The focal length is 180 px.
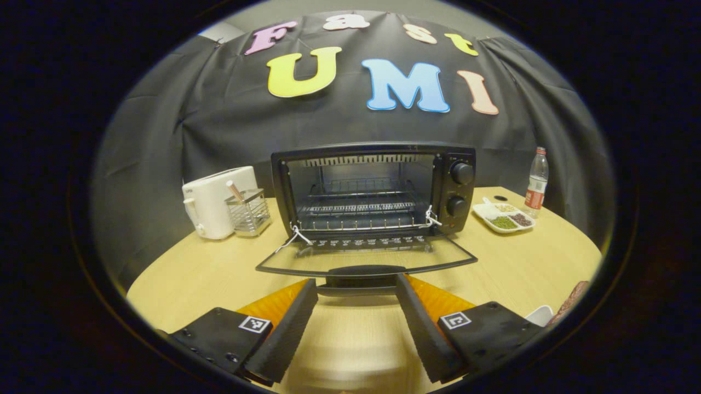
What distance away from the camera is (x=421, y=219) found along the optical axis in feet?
1.09

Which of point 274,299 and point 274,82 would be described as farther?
point 274,82

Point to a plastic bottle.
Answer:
(536,180)

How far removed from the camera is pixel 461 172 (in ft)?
0.81

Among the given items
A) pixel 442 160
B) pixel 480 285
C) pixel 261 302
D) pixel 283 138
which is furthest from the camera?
pixel 283 138

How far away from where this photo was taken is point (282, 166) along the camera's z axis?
27.8 centimetres

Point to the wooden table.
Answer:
(208, 273)

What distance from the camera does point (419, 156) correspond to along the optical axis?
0.26 m

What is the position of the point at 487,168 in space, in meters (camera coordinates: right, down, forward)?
(0.633, -0.168, 0.613)

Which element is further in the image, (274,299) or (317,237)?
(317,237)

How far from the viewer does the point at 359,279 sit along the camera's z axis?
0.17 metres

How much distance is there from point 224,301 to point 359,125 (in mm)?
707

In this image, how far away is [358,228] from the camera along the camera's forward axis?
0.34 meters

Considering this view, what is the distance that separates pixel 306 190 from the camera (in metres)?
0.40

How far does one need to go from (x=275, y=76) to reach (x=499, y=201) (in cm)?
105.9

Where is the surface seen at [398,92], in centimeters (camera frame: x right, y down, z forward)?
(19.2, -49.4, 55.9)

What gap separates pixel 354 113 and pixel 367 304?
2.186 ft

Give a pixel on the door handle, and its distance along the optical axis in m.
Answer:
(358, 272), 0.175 m

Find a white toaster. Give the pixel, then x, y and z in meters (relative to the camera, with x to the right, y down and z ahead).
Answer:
[216, 202], at (-0.333, 0.005, 0.342)

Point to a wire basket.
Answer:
(249,210)

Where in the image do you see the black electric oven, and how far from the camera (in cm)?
(372, 186), 52.2 cm

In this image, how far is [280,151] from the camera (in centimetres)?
26.8

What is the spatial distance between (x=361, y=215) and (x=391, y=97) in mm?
544
